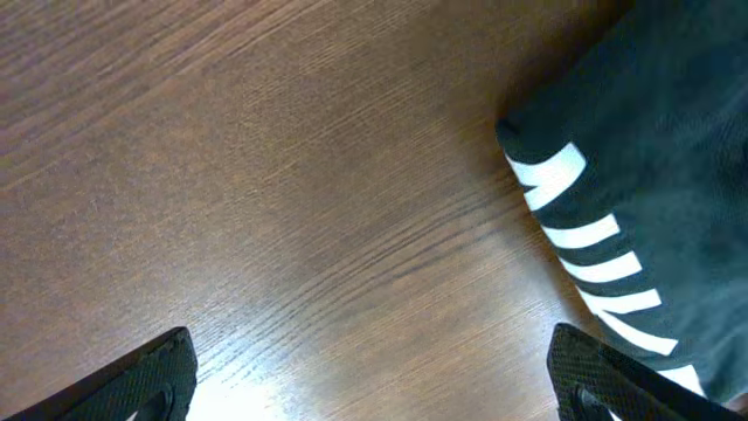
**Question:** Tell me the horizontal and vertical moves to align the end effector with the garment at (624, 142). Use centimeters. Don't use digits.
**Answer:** Right by thirteen centimetres, up by two centimetres.

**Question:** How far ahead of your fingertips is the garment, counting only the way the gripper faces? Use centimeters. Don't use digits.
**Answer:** Thirteen centimetres.

